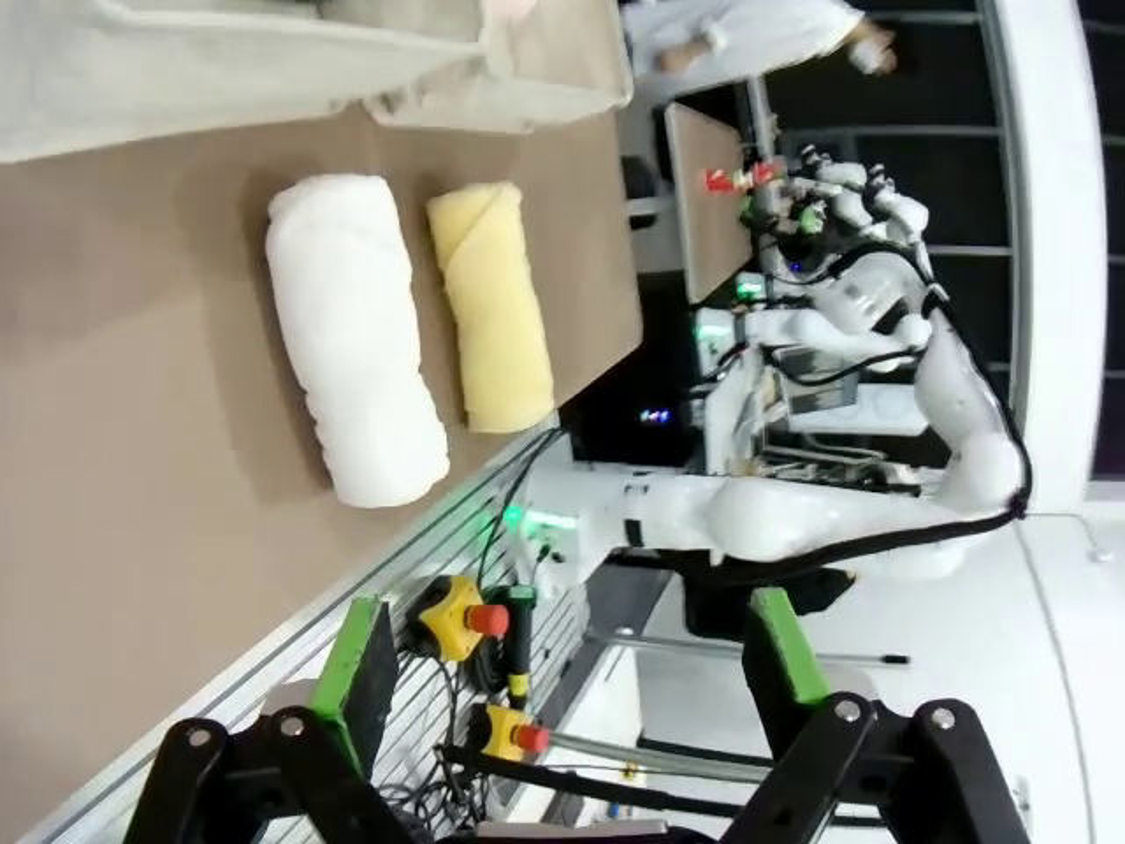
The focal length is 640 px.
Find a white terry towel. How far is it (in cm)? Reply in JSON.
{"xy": [338, 255], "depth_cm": 34.2}
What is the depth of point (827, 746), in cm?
8.4
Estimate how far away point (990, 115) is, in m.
2.92
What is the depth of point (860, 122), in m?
3.35
